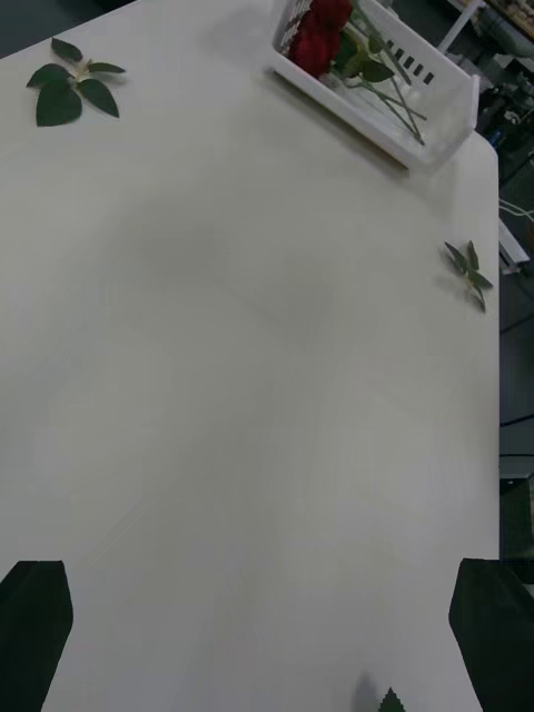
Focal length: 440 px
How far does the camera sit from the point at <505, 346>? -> 2.102 metres, roughly.
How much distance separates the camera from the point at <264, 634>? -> Depth: 0.318 metres.
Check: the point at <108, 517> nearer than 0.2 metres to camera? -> no
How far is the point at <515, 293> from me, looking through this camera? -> It's 2.368 metres away.
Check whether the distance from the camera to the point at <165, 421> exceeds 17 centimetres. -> yes
